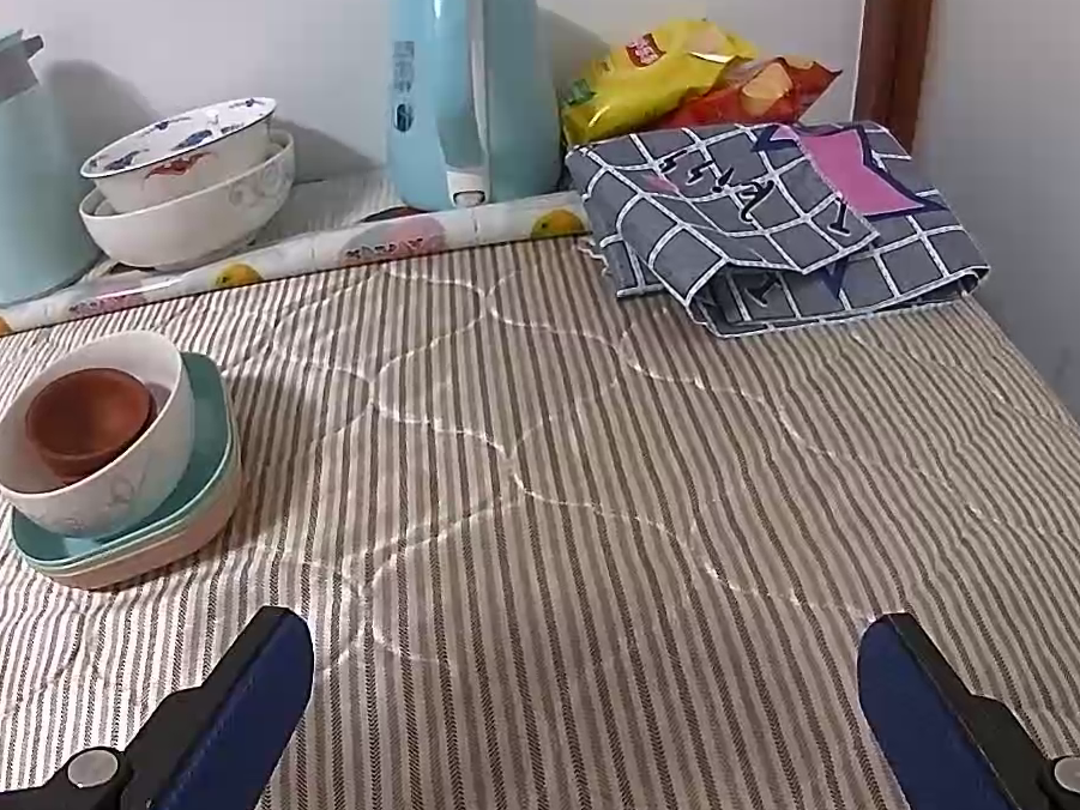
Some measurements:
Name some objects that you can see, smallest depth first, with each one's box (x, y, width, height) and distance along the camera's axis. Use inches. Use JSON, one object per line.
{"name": "small brown bowl", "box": [24, 367, 131, 117], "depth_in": 12.9}
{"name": "white bowl", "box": [80, 97, 196, 115], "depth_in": 18.4}
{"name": "folded checkered cloth", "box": [568, 123, 421, 213], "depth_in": 19.3}
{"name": "white bowl", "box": [80, 127, 215, 143], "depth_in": 19.3}
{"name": "red snack bag", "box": [651, 56, 187, 72], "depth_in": 20.9}
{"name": "yellow snack bag", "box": [561, 19, 197, 126], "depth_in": 23.0}

